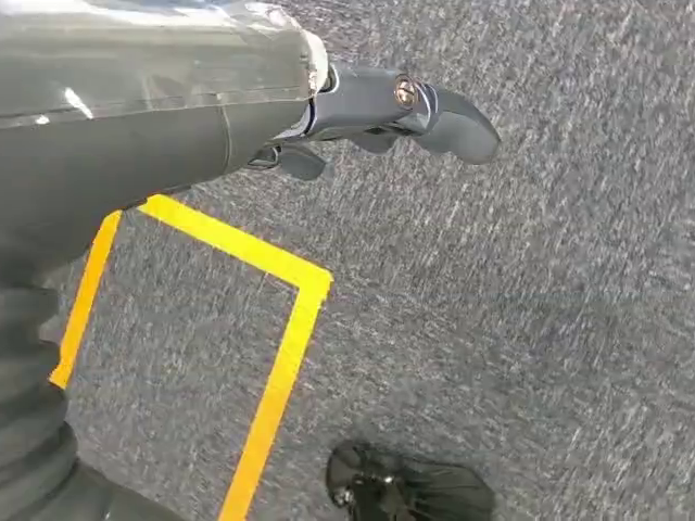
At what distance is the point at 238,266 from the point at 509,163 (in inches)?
7.33

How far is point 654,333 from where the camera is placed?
225 millimetres

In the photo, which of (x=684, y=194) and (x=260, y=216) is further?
(x=260, y=216)

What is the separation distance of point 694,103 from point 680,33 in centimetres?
4.0

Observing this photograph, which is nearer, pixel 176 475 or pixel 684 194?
pixel 684 194

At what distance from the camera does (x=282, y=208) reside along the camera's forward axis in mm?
313

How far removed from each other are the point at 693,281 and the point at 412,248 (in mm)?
149

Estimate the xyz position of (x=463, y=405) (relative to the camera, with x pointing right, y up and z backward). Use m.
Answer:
(0.065, -0.081, -0.256)

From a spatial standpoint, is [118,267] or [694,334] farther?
[118,267]

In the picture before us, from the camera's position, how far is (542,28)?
26.2 cm

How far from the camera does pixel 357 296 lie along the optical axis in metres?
0.29

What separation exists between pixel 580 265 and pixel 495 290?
0.05m

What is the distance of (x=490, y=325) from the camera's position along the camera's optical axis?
0.839 feet

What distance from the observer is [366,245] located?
28.9 centimetres

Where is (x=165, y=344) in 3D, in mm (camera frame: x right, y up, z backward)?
(-126, -59, -338)

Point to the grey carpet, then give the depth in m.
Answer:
[623, 272], 0.234 m

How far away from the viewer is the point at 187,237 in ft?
1.11

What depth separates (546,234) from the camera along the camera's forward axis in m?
0.25
